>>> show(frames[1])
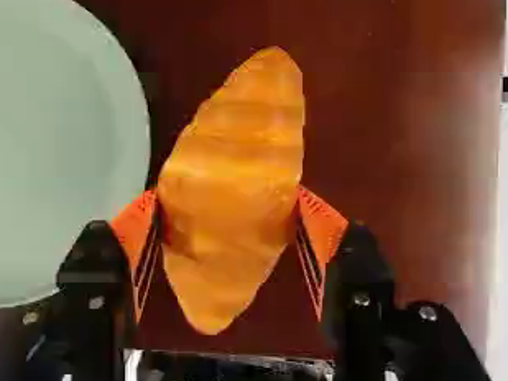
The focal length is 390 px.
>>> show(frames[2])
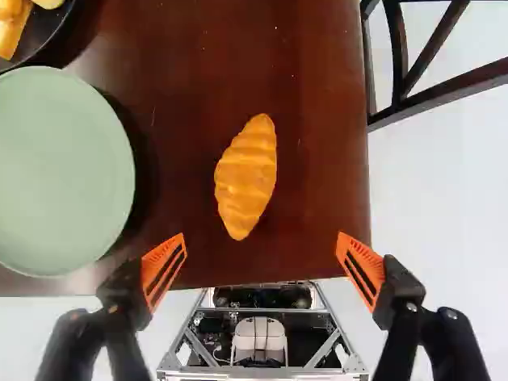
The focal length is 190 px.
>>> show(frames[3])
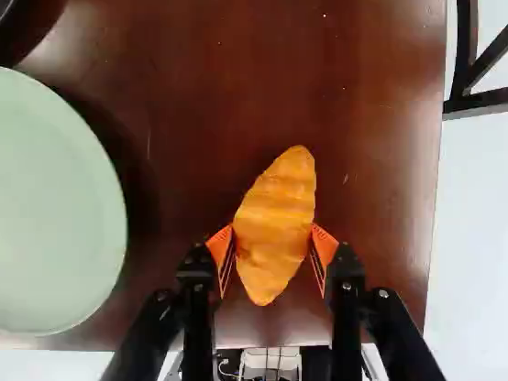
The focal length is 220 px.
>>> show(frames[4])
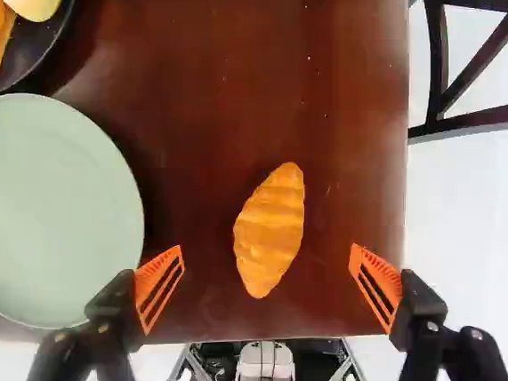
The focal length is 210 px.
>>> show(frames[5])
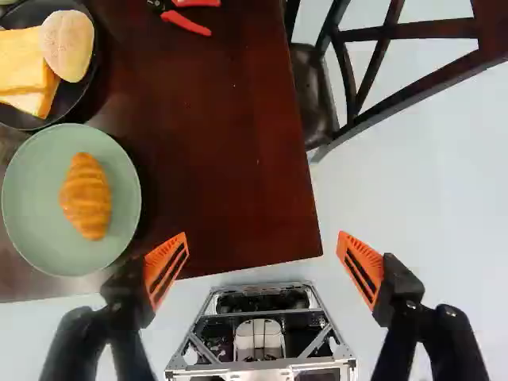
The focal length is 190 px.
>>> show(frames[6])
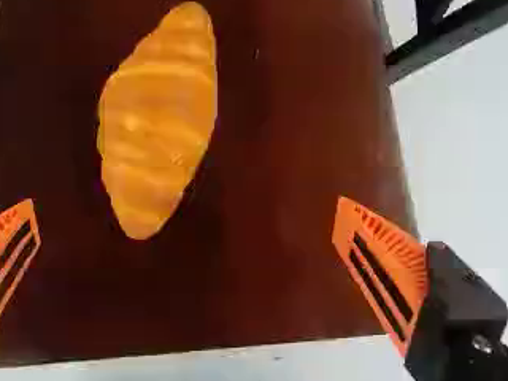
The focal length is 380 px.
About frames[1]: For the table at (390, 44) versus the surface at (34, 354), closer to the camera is the surface at (34, 354).
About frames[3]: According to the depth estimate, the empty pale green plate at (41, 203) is 21 centimetres from the camera.
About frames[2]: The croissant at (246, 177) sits 20 centimetres from the camera.
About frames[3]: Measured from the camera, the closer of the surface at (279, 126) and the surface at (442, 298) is the surface at (279, 126).
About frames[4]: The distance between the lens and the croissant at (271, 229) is 19 centimetres.
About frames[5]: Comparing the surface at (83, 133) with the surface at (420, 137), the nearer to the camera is the surface at (83, 133).
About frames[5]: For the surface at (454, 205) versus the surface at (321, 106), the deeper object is the surface at (454, 205).
